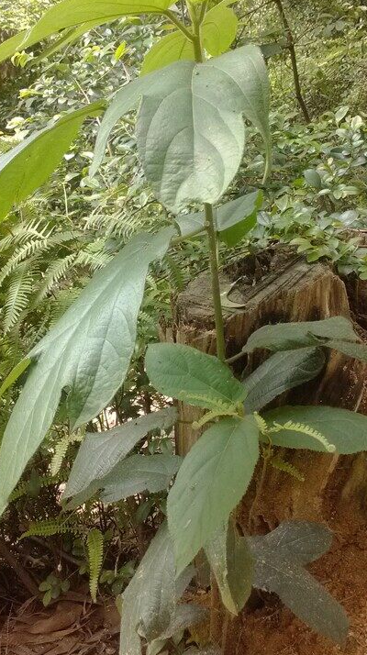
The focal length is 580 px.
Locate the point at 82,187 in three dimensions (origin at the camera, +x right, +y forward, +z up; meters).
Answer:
(-0.31, 1.73, 0.43)

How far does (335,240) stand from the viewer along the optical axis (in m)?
1.22

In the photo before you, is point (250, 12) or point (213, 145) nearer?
point (213, 145)

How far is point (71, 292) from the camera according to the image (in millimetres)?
1445

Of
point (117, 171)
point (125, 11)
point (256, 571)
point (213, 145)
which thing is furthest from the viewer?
point (117, 171)

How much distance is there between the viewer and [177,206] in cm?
55

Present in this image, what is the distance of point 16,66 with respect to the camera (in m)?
3.43

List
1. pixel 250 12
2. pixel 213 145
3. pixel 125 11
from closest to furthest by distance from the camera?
pixel 213 145 → pixel 125 11 → pixel 250 12

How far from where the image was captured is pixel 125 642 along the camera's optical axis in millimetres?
1168

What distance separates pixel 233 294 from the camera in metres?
1.21

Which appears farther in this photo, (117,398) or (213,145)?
(117,398)

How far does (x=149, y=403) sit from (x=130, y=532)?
0.40 m

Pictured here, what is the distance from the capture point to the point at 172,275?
1311 mm

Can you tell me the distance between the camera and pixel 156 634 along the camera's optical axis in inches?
43.9

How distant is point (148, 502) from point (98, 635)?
45 cm

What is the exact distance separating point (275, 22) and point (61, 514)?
2680 millimetres

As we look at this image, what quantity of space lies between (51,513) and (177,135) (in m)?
1.42

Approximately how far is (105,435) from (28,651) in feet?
2.84

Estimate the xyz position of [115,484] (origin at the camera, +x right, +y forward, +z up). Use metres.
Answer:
(-0.14, 1.20, -0.32)

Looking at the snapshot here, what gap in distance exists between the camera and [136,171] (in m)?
1.63

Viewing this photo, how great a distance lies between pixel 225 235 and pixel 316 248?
0.78 ft

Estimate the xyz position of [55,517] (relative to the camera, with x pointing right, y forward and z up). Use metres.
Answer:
(-0.36, 1.65, -0.52)

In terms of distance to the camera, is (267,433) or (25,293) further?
(25,293)
